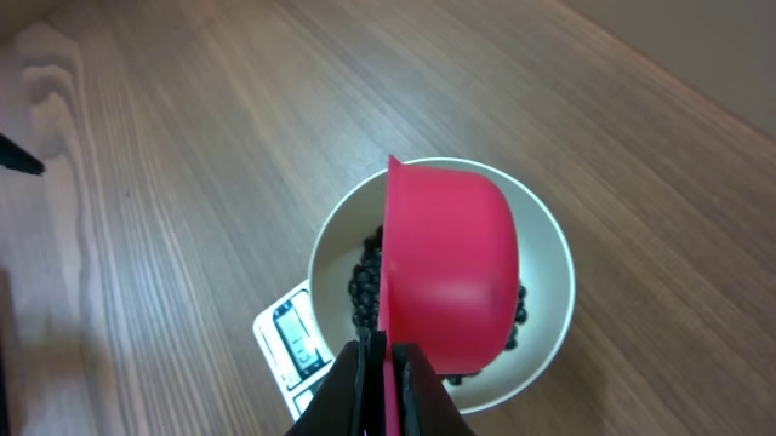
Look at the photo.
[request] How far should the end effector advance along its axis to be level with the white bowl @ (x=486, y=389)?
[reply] 10.0 centimeters
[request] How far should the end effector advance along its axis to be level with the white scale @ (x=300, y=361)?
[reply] 17.8 centimeters
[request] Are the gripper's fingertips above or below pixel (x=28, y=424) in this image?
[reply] Above
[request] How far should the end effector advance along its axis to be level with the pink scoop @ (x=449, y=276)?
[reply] 3.9 centimeters
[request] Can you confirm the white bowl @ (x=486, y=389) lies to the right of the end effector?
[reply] Yep
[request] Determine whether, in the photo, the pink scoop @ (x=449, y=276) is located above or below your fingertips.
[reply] Above
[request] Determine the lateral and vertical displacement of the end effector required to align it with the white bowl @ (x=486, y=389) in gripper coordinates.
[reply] 6.1 centimeters to the right, then 12.1 centimeters down
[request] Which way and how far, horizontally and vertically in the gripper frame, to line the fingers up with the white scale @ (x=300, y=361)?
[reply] 7.2 centimeters to the left, then 17.7 centimeters down
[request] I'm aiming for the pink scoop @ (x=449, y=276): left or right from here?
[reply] Right
